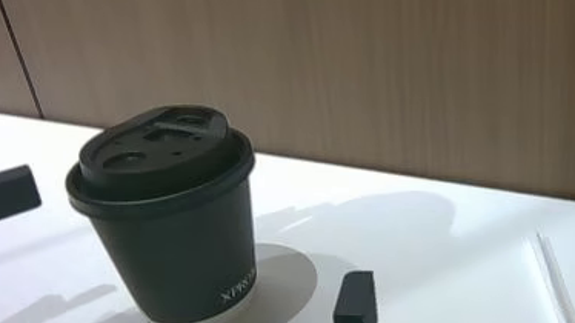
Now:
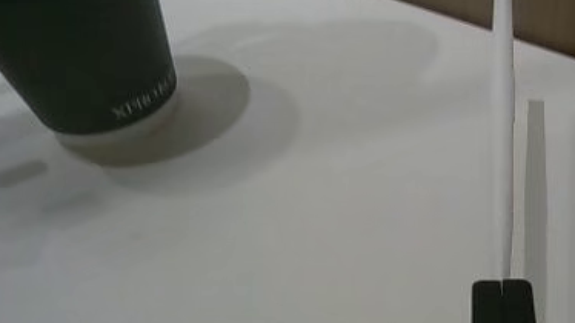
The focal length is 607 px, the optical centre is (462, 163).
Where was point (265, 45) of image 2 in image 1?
[312, 227]
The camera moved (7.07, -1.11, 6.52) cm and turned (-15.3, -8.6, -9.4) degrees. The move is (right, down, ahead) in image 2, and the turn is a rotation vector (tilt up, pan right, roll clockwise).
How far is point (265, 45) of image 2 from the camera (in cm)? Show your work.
Match in image 1: (312, 227)
Lens distortion: small
With the camera's turn undone = (312, 227) rotated by (15.3, 8.6, 9.4) degrees = (410, 47)
Parallax in x = 410 - 265 = 145 px
Pixels from centre = 410 - 462 = -52 px
Depth = (focal length * move right - pixels from centre * move ahead) / parallax = (607 * 7.07 - (-52) * 6.52) / 145 = (4291.49 - (-339.04)) / 145 = 4630.53 / 145 = 31.9 cm
